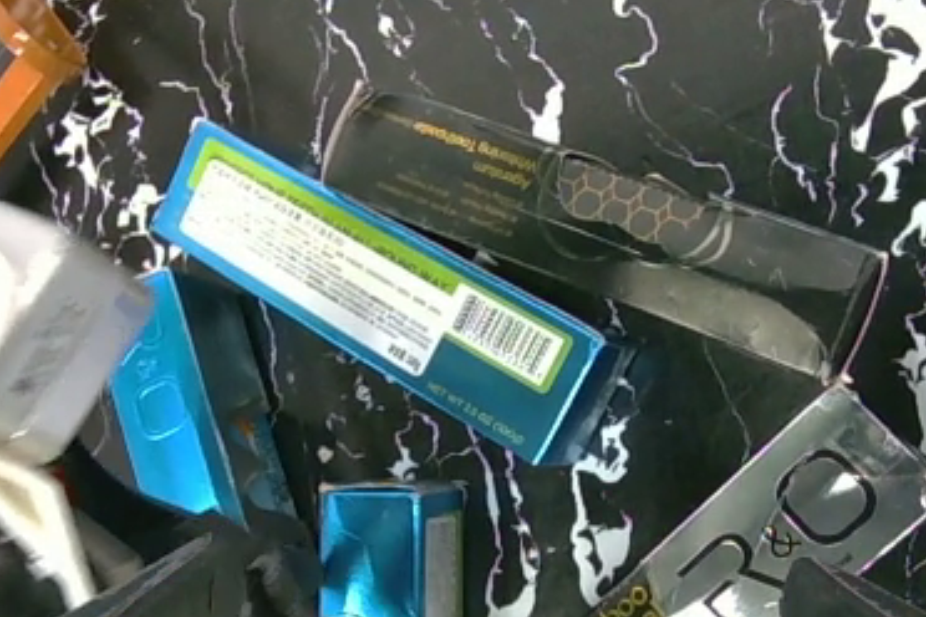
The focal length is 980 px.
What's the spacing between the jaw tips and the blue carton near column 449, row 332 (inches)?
I estimate 7.6 inches.
